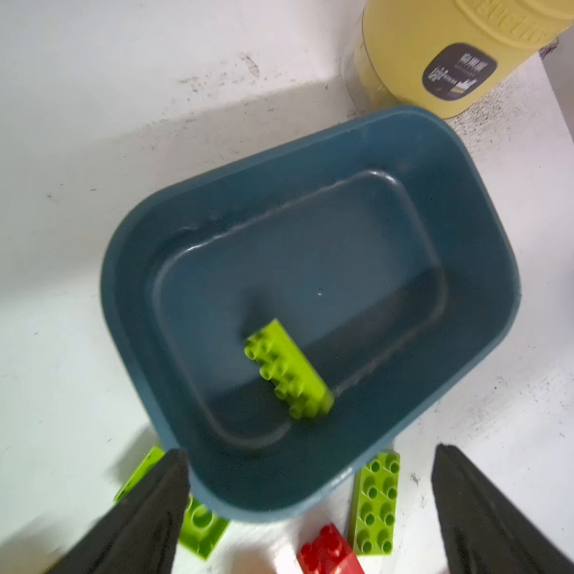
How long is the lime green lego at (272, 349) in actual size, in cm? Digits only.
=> 6.3
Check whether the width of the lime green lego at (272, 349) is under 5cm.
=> Yes
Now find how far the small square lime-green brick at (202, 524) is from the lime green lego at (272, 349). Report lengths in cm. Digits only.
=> 10.3
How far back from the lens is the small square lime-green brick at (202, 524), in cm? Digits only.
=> 19.1
